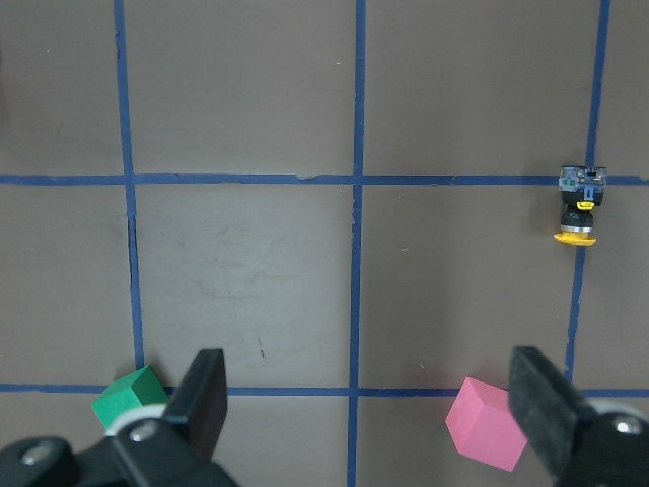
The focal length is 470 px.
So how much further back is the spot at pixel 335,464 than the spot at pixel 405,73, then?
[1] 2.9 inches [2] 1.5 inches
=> 1
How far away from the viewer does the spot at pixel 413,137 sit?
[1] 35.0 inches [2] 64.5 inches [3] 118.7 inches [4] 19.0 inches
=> 4
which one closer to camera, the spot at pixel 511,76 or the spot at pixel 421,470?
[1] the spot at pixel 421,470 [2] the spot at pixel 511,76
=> 2
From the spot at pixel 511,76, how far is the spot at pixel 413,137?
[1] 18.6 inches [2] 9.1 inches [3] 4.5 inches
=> 3
